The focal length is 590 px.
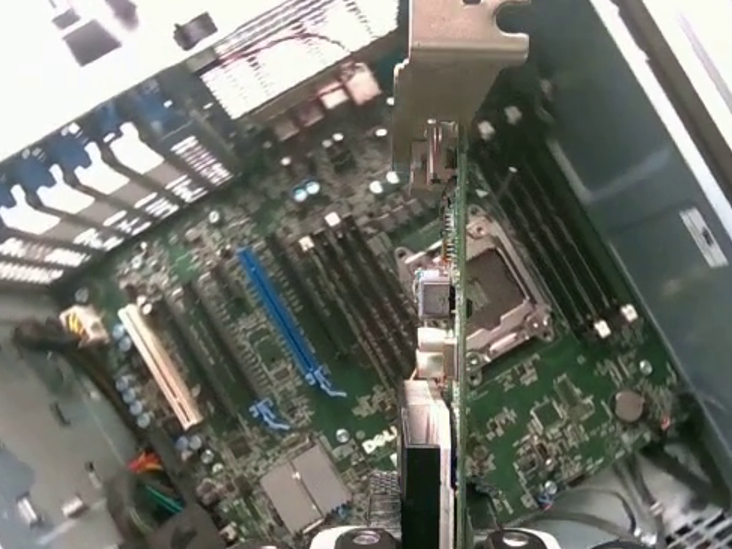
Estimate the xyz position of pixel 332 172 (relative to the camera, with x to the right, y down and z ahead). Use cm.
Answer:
(-2.1, -6.6, 39.5)

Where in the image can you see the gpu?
[436,396]

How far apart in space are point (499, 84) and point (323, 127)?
0.119 metres

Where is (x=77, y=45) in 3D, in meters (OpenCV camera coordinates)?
(-0.177, -0.140, 0.382)

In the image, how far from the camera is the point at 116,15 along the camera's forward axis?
0.422 meters

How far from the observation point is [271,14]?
0.255m

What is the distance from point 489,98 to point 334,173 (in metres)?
0.113

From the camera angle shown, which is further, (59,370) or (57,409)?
(59,370)

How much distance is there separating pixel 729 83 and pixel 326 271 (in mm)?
319

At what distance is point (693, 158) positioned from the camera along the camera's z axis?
0.239m

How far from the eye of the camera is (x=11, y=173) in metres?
0.279

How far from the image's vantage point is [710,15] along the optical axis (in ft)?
1.385

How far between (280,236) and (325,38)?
0.126 m

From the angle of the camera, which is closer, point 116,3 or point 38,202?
point 38,202

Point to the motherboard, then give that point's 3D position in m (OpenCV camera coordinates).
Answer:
(567, 396), at (0.132, 0.080, 0.378)

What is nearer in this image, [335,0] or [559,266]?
[335,0]

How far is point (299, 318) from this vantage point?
386 millimetres

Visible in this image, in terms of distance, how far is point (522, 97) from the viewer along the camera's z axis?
38.3cm

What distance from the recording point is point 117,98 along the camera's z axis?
275 mm
